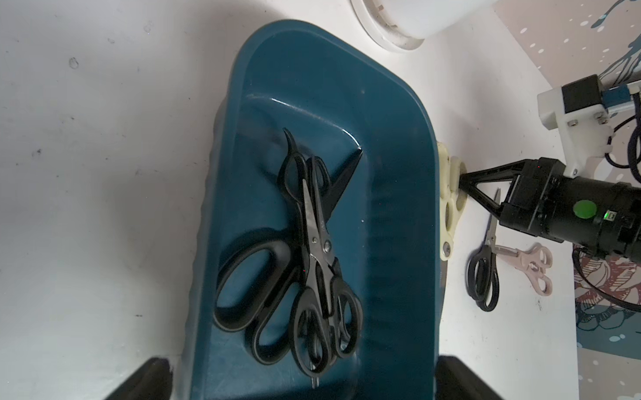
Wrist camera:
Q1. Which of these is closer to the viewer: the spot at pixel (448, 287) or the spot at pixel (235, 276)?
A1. the spot at pixel (235, 276)

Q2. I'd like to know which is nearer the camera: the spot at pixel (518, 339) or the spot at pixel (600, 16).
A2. the spot at pixel (518, 339)

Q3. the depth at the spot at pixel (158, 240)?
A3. 164 mm

